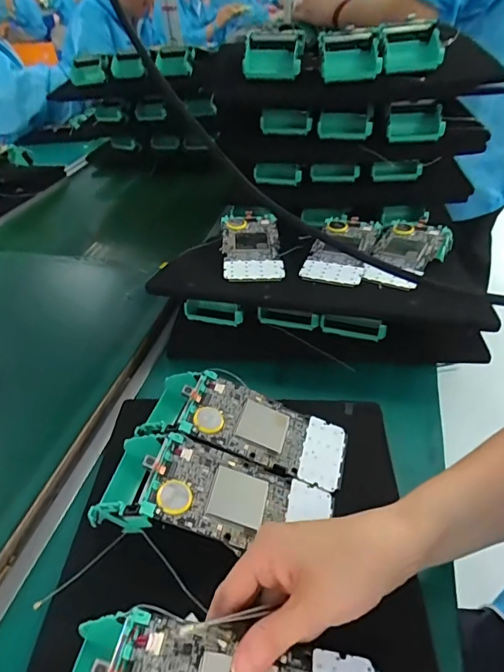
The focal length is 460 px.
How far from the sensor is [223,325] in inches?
20.64

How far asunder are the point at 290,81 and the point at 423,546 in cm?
54.0

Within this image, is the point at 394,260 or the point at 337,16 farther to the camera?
the point at 337,16

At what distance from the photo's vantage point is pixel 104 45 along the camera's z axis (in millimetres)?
1856

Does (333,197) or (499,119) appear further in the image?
(499,119)

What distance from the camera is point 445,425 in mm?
1487

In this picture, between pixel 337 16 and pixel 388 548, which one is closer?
pixel 388 548

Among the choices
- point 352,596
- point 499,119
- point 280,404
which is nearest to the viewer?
point 352,596

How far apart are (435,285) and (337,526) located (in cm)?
30.9

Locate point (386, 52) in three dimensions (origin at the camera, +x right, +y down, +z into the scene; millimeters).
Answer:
(164, -345, 558)

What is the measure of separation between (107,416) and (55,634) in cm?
19.1

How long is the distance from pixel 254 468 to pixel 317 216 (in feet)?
1.533

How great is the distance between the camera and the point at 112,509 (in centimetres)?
32.2

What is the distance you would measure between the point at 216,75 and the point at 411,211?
0.457m

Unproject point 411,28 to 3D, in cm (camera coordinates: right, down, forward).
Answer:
(19.8, -38.2, 56.7)

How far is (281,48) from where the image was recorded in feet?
1.883

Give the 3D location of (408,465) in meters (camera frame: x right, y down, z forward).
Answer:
(0.138, 0.114, 0.405)

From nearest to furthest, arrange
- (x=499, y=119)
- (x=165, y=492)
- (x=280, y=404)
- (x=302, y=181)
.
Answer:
1. (x=165, y=492)
2. (x=280, y=404)
3. (x=302, y=181)
4. (x=499, y=119)

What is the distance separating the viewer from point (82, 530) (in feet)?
1.152

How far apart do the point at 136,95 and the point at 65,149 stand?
0.394 m

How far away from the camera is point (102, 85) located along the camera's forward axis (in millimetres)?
955

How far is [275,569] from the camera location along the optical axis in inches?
9.93

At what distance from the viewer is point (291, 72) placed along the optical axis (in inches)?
22.08
